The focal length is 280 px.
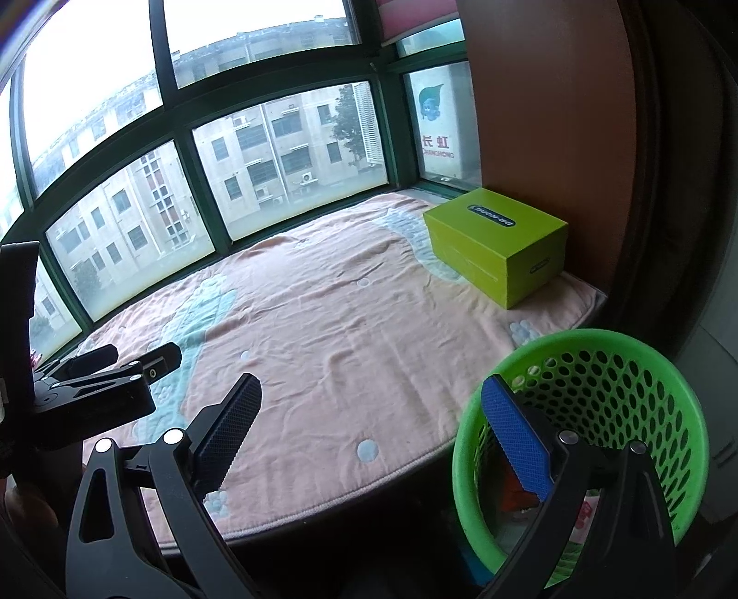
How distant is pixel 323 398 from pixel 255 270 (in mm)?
430

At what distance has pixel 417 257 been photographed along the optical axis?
525 mm

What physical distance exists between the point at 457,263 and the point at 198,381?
45.8 cm

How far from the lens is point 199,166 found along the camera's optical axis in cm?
61.5

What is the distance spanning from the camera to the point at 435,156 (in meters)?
0.89

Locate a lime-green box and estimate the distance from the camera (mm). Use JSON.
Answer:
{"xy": [498, 244], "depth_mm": 338}

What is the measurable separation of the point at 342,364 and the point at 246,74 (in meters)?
0.76

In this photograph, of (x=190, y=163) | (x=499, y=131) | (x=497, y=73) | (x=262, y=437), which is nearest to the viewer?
(x=262, y=437)

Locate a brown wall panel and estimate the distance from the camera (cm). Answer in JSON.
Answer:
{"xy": [544, 115], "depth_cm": 29.5}

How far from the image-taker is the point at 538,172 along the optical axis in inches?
14.33

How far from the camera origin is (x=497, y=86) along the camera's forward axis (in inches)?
13.25

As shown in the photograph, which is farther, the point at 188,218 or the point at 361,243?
the point at 188,218

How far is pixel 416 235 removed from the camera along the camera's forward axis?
0.60 metres

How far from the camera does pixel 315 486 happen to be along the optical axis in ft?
0.74

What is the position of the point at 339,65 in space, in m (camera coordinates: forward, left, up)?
(0.617, 0.093, 0.676)

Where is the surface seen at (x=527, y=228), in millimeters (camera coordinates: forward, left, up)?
(345, -218, 96)

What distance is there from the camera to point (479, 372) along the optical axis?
296mm

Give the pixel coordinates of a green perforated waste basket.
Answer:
(618, 360)

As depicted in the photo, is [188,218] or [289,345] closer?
[289,345]

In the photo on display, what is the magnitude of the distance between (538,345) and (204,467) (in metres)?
0.29
